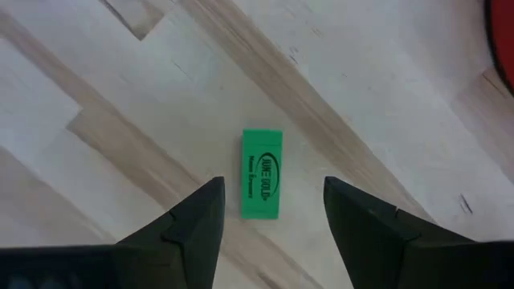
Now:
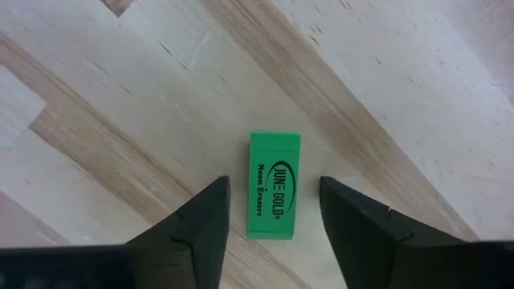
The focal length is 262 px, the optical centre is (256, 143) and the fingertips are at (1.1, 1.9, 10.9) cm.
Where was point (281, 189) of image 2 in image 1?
[268, 175]
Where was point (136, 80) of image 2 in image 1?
[153, 90]
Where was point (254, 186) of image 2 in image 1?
[246, 173]
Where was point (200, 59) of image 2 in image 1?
[203, 73]
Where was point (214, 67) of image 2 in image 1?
[215, 78]
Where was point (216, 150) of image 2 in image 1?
[215, 145]
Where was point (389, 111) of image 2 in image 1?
[354, 114]
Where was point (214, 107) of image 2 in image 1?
[214, 110]
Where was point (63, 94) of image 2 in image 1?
[95, 101]
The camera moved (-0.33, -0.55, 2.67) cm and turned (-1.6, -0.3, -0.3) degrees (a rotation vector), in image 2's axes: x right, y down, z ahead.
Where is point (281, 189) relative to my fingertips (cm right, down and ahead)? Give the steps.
In image 1: (268, 175)
Lens distortion: small
Without the rotation = (268, 175) rotated by (1.6, 0.3, 0.3) degrees = (269, 168)
Disparity in y = 168 - 189 = -21 px
Pixels from centre = 168 - 143 = 25 px
Depth = (focal length * move down - pixels from centre * move ahead) / disparity = (262 * (-0.55) - 25 * 2.67) / (-21) = (-144.1 - 66.75) / (-21) = -210.85 / (-21) = 10.0 cm
Right of the camera = (x - centre x) * depth / focal length = (281 - 256) * 10.0 / 262 = 1.0 cm
Down from the camera = (y - centre y) * depth / focal length = (189 - 143) * 10.0 / 262 = 1.8 cm
From the fingertips = (right, down, depth) - fingertips = (1.0, 1.8, 10.0) - (1.1, 1.9, 10.9) = (-0.1, -0.1, -0.9) cm
If I closed now, would that point be between the fingertips? yes
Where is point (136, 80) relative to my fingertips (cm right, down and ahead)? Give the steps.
In image 1: (153, 90)
Lens distortion: small
Without the rotation = (153, 90) rotated by (1.6, 0.3, 0.3) degrees = (154, 82)
Disparity in x = 154 - 136 = 18 px
Pixels from centre = 154 - 256 = -102 px
Depth = (focal length * move right - pixels from centre * move ahead) / disparity = (262 * (-0.33) - (-102) * 2.67) / 18 = (-86.46 - (-272.34)) / 18 = 185.88 / 18 = 10.3 cm
Right of the camera = (x - centre x) * depth / focal length = (136 - 256) * 10.3 / 262 = -4.7 cm
Down from the camera = (y - centre y) * depth / focal length = (80 - 143) * 10.3 / 262 = -2.5 cm
From the fingertips = (right, down, depth) - fingertips = (-4.7, -2.5, 10.3) - (1.1, 1.9, 10.9) = (-5.8, -4.4, -0.6) cm
If I closed now, would that point be between the fingertips? no
